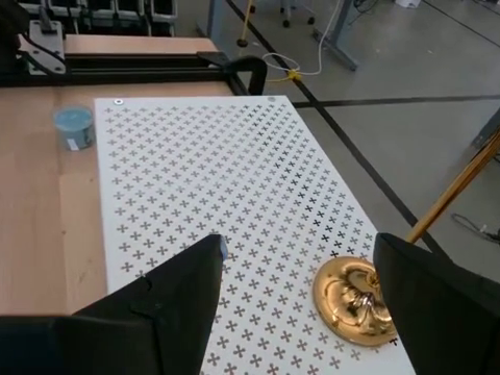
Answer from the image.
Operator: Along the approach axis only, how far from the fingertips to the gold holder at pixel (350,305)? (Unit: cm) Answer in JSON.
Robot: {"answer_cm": 8.9}
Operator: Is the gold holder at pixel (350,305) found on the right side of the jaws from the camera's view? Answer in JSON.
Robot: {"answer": true}
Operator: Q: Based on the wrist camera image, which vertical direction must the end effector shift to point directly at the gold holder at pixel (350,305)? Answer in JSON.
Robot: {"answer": "down"}
